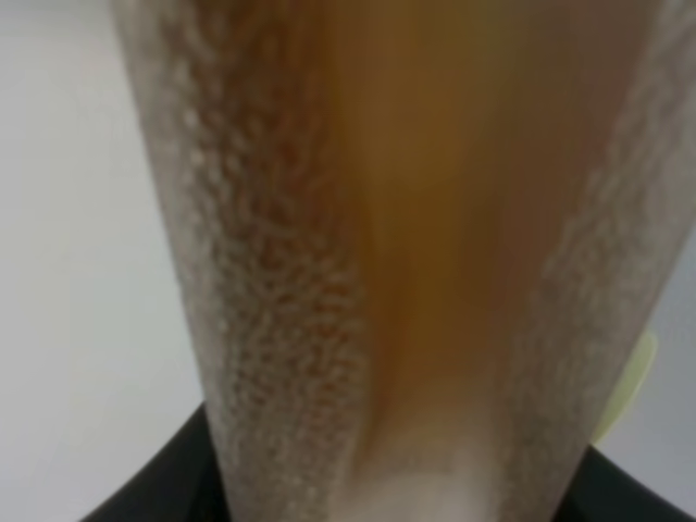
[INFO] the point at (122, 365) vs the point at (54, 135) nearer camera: point at (54, 135)
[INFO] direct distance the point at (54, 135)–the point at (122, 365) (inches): 3.0
